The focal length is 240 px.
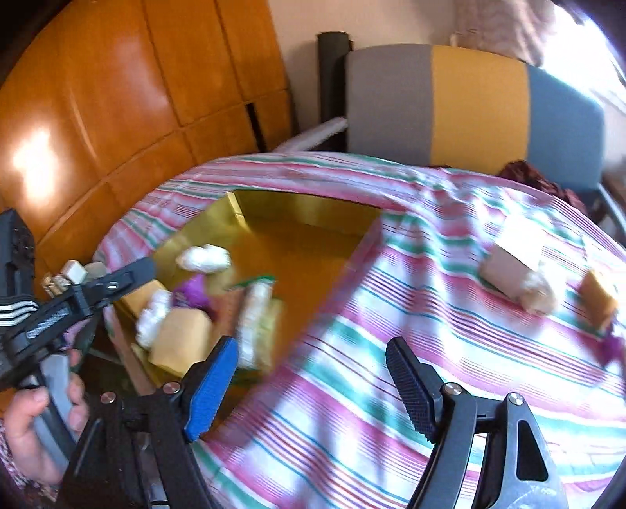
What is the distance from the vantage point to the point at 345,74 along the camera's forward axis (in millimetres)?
795

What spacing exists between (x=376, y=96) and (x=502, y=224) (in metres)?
0.787

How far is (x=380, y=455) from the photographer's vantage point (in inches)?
5.21

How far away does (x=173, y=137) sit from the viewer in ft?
2.446

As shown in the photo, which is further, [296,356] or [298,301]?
[298,301]

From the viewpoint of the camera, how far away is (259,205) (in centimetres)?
36.6

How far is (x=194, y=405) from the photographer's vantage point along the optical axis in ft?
0.214

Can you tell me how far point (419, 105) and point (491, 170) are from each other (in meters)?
0.356

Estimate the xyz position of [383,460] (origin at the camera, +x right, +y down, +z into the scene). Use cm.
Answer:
(5.2, 13.5, 12.9)

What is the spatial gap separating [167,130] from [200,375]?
3.369ft

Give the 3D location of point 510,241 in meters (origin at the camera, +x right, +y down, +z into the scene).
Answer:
(0.207, -0.033, 0.185)

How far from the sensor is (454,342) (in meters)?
0.178

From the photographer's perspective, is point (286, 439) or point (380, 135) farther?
point (380, 135)

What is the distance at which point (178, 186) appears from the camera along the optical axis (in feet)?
2.086

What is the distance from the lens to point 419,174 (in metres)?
0.389

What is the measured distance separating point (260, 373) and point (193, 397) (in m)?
0.142

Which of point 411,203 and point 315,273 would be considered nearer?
point 315,273
